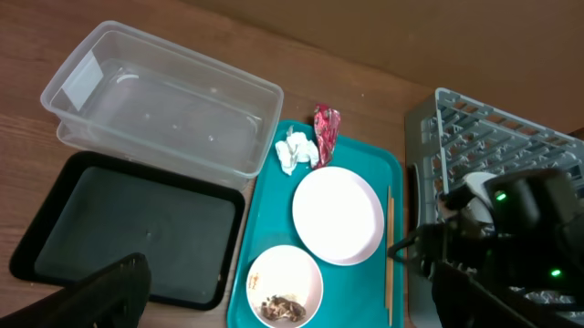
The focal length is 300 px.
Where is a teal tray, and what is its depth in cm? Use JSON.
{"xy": [353, 299], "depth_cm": 51.8}
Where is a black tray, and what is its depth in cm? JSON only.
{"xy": [122, 208], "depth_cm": 45.9}
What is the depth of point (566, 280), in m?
0.271
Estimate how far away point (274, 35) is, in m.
0.710
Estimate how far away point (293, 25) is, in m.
0.689
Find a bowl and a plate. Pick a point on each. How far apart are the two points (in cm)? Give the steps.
Bowl: pixel (285, 276), depth ≈ 48.2 cm
Plate: pixel (338, 210), depth ≈ 57.2 cm
Offset across the image ≈ 13.6 cm
Depth offset = 57.2 - 48.2 = 9.0 cm
Total distance = sqrt(offset across the image^2 + depth offset^2) = sqrt(13.6^2 + 9.0^2) = 16.3 cm
